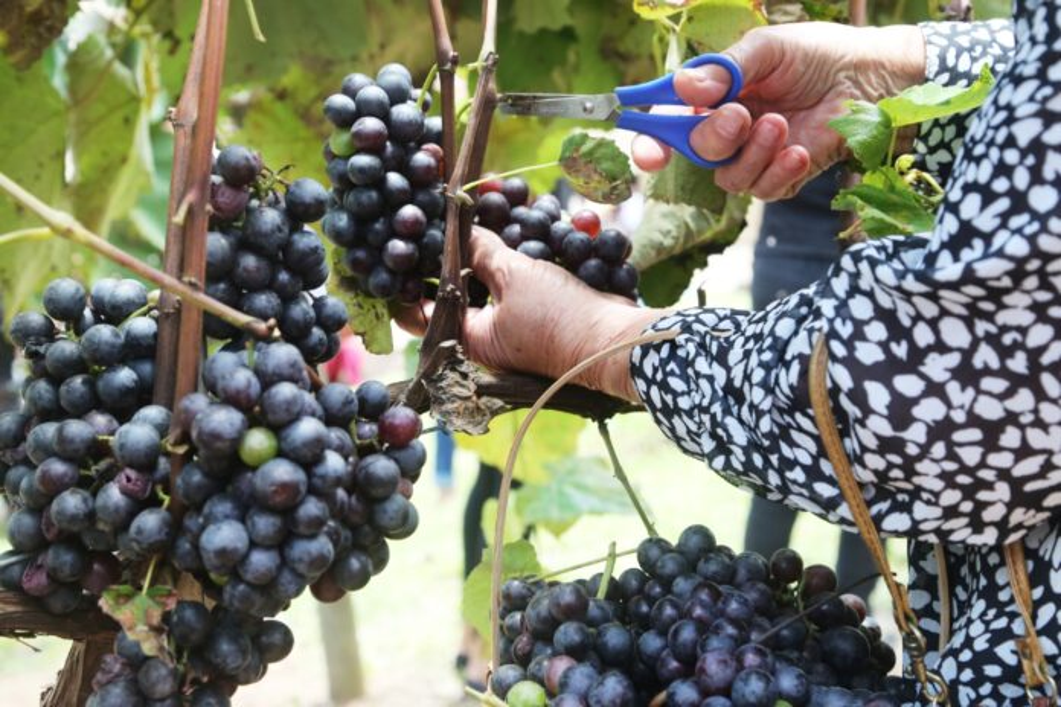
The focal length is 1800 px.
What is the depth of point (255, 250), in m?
0.781
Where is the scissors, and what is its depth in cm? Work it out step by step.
Location: (633, 99)
Opposite edges: (499, 105), (727, 102)
Size in the image = sqrt((727 - 499)^2 + (105 - 102)^2) = 228 px
True size: about 12.2 cm
Distance = focal length * true size / size in the image = 1800 * 12.2 / 228 = 96.3 cm
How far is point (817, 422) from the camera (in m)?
0.769
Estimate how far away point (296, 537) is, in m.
0.718
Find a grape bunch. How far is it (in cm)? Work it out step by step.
Location: (291, 480)
Opposite edges: (270, 614), (298, 349)
Size in the image = sqrt((298 - 270)^2 + (614 - 349)^2) = 266 px
True size: about 10.7 cm
Distance = focal length * true size / size in the image = 1800 * 10.7 / 266 = 72.4 cm
